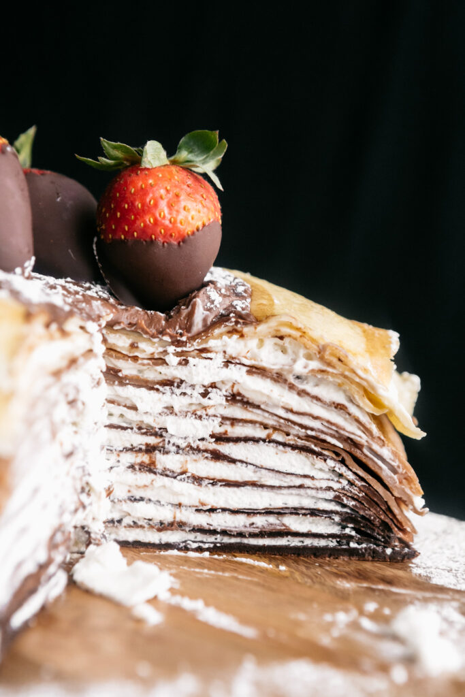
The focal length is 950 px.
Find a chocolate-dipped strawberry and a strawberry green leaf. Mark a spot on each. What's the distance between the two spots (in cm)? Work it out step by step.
Chocolate-dipped strawberry: at (158, 220), depth ~ 23.5 cm
Strawberry green leaf: at (103, 164), depth ~ 24.5 cm
Offset in the image plane ~ 2.2 cm
Depth offset = 24.5 - 23.5 = 1.0 cm
Straight-line distance = sqrt(offset in the image plane**2 + depth offset**2) = sqrt(2.2**2 + 1.0**2) = 2.4 cm
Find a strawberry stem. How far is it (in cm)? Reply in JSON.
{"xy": [155, 155], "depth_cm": 24.1}
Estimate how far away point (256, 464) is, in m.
0.258
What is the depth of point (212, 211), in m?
0.245
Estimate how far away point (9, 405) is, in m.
0.189
